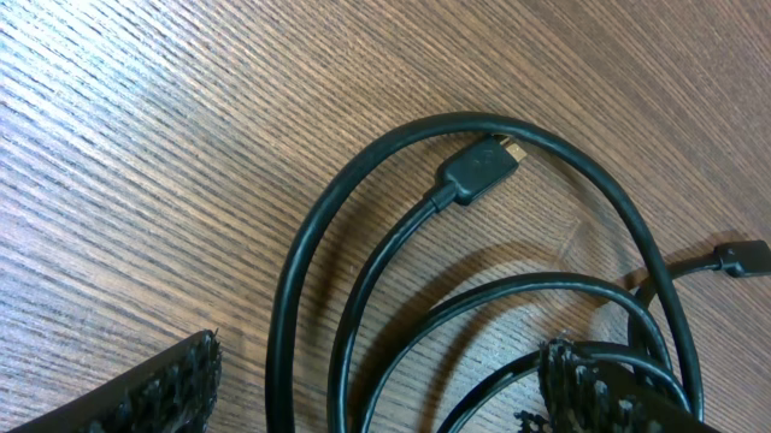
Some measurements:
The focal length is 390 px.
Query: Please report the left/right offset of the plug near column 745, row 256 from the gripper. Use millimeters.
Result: right 158 millimetres
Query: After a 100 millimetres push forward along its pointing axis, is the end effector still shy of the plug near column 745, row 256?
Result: nope
